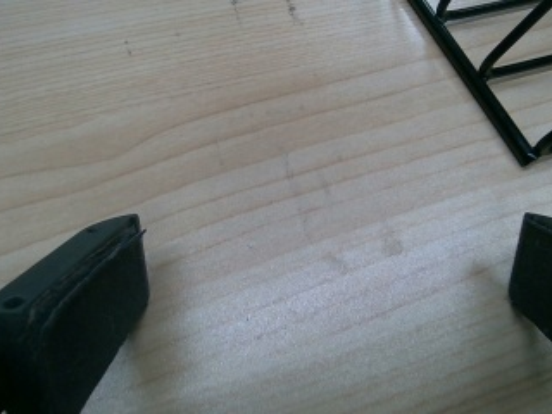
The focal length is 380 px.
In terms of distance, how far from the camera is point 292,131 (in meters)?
0.122

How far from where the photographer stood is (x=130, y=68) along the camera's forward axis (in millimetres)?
138

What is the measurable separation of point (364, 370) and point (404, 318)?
0.055ft

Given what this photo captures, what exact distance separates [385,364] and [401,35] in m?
0.116

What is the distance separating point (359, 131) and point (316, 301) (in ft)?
0.185

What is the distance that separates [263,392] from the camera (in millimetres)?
90

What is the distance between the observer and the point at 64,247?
73 millimetres

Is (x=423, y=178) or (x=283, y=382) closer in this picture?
(x=283, y=382)

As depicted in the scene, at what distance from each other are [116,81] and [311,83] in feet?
0.228

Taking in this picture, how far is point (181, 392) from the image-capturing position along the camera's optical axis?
9.1 cm

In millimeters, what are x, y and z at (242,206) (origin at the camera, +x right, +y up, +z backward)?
(-10, 0, -112)

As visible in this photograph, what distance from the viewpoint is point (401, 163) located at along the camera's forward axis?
0.115 metres

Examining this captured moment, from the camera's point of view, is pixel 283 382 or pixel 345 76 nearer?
pixel 283 382

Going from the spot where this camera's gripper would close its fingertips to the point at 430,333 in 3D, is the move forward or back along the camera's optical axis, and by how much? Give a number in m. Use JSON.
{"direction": "back", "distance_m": 0.020}

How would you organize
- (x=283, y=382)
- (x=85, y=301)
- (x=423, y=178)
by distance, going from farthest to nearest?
(x=423, y=178) > (x=283, y=382) > (x=85, y=301)

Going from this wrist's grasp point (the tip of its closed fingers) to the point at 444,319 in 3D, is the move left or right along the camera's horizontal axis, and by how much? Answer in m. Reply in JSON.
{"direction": "right", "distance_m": 0.030}

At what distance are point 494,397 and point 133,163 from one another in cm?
11.8

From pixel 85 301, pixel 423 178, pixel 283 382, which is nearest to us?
pixel 85 301

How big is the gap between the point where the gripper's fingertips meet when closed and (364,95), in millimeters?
51

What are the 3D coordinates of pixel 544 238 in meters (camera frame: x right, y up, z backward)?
(0.053, -0.006, -0.072)

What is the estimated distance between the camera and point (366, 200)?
11.0 centimetres

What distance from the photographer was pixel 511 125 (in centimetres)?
11.5

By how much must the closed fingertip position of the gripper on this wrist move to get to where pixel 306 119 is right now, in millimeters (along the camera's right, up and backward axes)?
(-3, 36, -11)

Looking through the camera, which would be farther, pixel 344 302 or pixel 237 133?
pixel 237 133

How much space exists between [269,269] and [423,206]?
0.048m

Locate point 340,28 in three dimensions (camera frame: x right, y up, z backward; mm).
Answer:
(25, 68, -142)

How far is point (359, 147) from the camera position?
0.118 meters
